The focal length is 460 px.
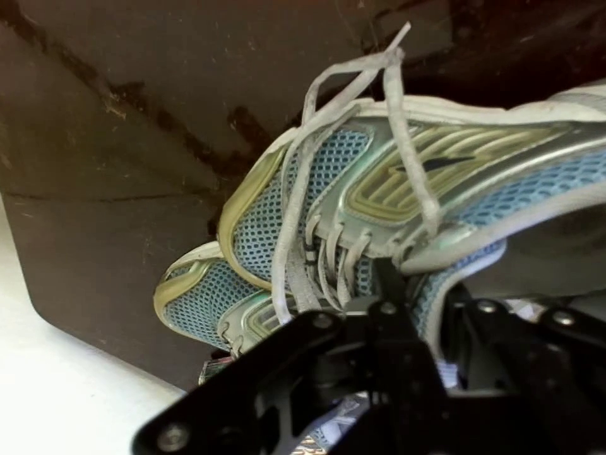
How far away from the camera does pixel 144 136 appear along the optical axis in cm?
32.8

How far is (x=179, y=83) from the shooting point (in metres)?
0.287

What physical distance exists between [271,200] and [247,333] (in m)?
0.105

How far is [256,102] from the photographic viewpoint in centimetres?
27.5

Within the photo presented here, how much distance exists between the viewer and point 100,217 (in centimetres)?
40.7

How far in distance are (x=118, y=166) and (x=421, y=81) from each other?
236 mm

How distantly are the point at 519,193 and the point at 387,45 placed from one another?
11.9cm

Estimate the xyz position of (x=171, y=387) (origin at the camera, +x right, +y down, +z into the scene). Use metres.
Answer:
(-0.169, 0.207, 0.610)

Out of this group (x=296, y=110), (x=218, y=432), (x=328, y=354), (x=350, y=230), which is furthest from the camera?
(x=296, y=110)

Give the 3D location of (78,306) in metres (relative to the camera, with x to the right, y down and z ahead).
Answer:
(-0.247, 0.088, 0.529)

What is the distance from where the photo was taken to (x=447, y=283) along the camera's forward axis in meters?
0.142

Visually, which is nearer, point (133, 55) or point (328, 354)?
point (328, 354)

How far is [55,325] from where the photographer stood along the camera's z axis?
1.915ft

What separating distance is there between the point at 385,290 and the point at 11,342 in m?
0.622

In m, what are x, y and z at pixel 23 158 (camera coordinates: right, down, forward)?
(-0.227, -0.056, 0.393)

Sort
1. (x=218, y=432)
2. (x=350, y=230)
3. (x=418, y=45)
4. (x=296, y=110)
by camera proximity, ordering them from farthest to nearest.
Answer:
(x=296, y=110) → (x=418, y=45) → (x=350, y=230) → (x=218, y=432)

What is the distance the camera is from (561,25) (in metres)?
0.193

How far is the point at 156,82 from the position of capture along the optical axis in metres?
0.293

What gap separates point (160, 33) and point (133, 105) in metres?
0.060

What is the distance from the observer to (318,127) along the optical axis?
211 millimetres

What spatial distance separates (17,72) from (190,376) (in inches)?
14.27

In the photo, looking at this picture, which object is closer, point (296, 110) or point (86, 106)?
point (296, 110)
